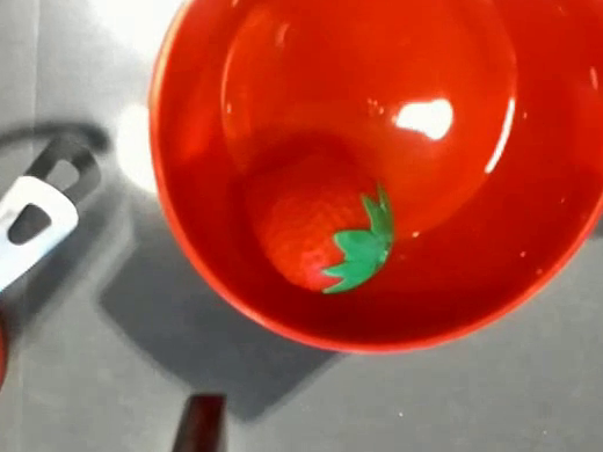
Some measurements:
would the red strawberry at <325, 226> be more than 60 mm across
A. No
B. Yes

A

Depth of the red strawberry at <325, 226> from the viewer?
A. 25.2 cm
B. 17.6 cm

A

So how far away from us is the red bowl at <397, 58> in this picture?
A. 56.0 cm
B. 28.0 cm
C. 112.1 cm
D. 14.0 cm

B

